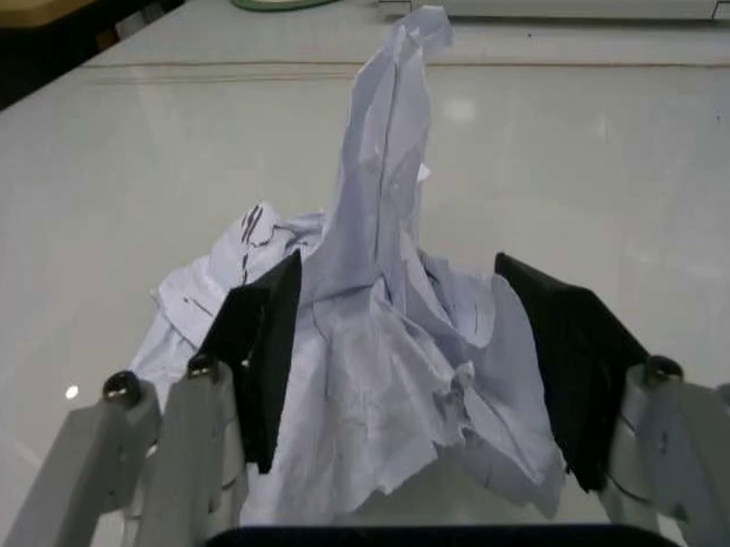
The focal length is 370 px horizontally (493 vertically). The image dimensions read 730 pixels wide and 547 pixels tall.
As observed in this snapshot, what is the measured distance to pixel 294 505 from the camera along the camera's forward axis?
0.121 m

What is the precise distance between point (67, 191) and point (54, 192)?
1.0cm

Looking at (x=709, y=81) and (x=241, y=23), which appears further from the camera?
(x=241, y=23)

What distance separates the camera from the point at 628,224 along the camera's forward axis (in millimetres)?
178

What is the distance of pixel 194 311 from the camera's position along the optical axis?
0.551 feet

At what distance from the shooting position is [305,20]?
40.5 centimetres

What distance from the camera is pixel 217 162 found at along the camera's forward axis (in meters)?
0.249

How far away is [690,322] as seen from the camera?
0.145m

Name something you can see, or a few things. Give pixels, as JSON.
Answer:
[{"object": "crumpled white paper", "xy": [376, 366]}]

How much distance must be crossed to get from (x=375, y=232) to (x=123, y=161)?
215mm

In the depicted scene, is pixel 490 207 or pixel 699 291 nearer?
pixel 699 291

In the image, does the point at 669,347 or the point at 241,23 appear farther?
the point at 241,23

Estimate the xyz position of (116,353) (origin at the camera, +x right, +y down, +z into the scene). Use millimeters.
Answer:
(-111, 27, 164)

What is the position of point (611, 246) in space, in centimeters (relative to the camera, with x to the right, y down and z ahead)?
(11.4, -0.9, 17.1)

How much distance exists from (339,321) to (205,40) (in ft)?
1.193

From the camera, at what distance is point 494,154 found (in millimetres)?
223

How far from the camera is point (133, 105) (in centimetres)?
32.0

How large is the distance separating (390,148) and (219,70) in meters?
0.271
